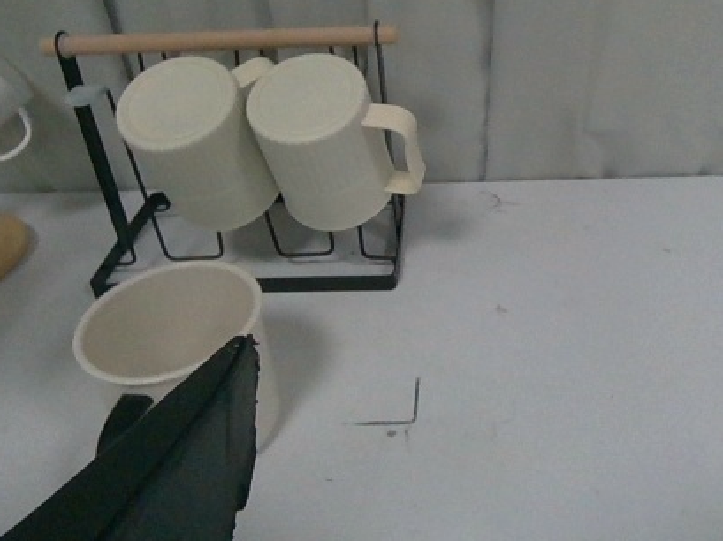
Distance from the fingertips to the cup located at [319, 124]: 333 millimetres.
